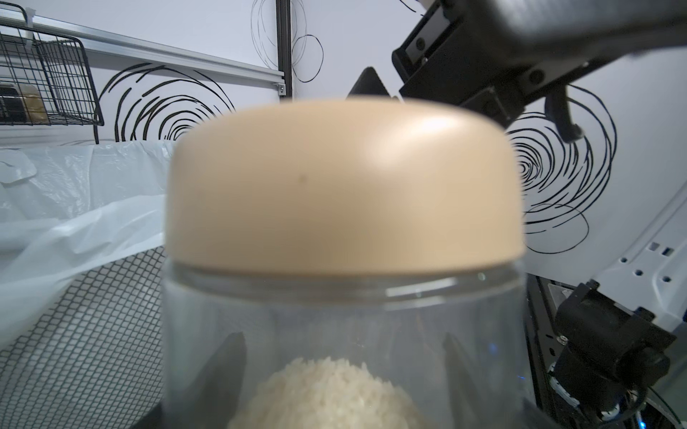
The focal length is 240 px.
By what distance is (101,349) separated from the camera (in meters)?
0.130

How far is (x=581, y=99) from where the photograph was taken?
0.435m

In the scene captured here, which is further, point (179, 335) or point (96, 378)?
point (96, 378)

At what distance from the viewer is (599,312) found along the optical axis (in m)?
0.275

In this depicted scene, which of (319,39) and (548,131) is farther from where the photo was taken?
(319,39)

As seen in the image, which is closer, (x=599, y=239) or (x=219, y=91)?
(x=599, y=239)

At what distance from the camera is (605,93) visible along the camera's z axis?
0.420m

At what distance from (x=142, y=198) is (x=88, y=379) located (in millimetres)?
104

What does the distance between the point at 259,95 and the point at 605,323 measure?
0.823m

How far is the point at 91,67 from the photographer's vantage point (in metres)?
0.406

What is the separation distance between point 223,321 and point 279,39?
2.766 ft

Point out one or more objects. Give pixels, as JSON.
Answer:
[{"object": "moldy rice", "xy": [327, 394]}]

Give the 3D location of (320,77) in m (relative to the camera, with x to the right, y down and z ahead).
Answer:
(-0.063, -0.388, 0.710)

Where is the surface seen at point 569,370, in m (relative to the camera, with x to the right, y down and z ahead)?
(0.296, 0.186, 0.308)

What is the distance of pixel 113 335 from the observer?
13.0 centimetres

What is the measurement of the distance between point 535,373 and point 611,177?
0.374 m

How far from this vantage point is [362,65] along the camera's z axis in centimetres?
63.8

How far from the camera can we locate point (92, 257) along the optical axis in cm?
9.7
